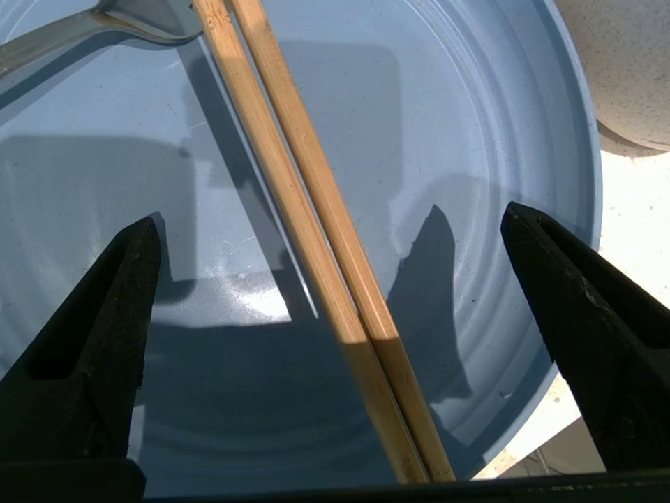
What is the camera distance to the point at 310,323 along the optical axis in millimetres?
135

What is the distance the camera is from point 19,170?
117mm

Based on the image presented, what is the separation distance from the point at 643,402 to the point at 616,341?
1.2 centimetres

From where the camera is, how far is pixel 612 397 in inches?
3.63

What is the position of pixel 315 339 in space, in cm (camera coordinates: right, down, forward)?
(-0.6, 2.6, 13.5)

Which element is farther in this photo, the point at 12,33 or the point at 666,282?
the point at 666,282

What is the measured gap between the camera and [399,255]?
0.466ft

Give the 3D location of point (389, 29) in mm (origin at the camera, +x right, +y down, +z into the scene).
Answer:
(16, -69, 143)

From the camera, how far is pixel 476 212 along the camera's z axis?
0.146 meters

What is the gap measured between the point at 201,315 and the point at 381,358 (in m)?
0.053

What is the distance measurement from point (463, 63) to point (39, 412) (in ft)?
0.475

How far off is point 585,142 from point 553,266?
4.8cm

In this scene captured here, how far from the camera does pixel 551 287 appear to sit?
11.2 cm

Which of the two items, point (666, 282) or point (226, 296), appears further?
point (666, 282)

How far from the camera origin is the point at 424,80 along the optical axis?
0.145 metres

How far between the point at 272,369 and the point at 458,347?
0.187 ft

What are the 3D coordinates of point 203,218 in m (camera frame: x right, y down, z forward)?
(-0.039, -0.010, 0.129)

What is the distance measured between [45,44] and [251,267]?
3.20 inches

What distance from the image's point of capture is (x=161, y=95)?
0.128m

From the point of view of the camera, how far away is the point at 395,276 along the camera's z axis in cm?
14.1
